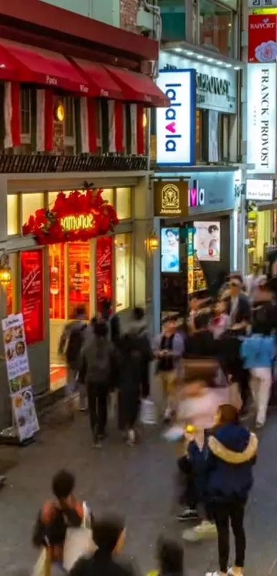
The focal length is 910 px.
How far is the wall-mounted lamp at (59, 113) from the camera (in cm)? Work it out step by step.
Endpoints: (60, 101), (59, 122)
Real size ≈ 34.2 cm
Apparent size = √((60 − 59)² + (122 − 101)²) = 21 px
Depth = focal length × real size ÷ apparent size = 910 × 34.2 ÷ 21 = 1482.0 cm
